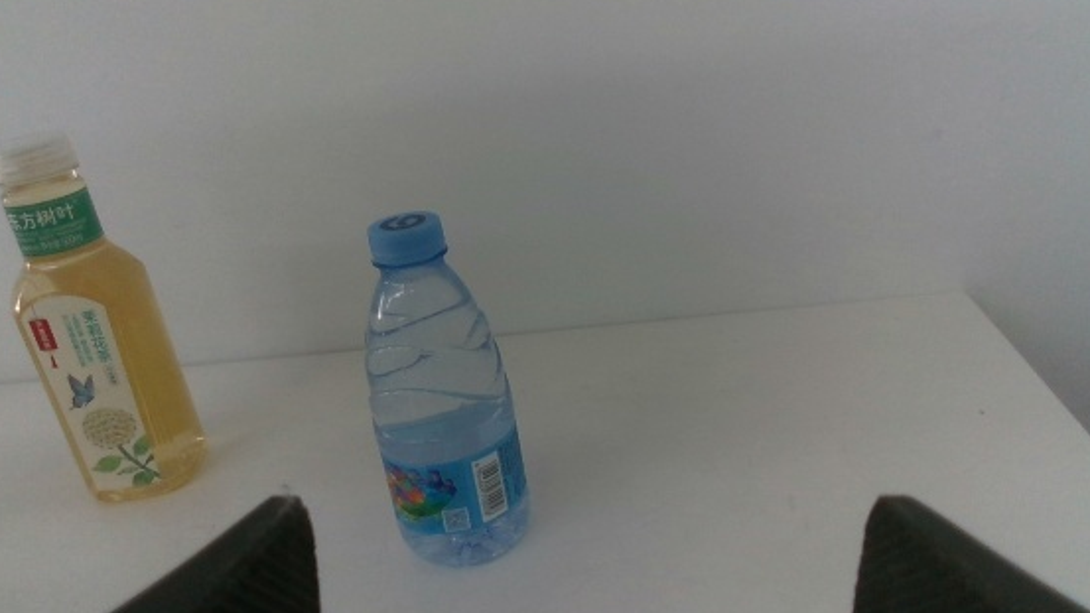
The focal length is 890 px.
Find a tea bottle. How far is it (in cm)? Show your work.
Position in the image: (97, 326)
Edges: (27, 147), (152, 496)
Size in pixels = √((152 - 27)² + (496 - 147)²) = 371 px
True size ≈ 20.0 cm
Distance = focal length × true size / size in pixels = 890 × 20.0 / 371 = 48.0 cm
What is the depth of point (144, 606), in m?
0.087
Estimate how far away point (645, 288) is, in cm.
64.2
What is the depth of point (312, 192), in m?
0.635
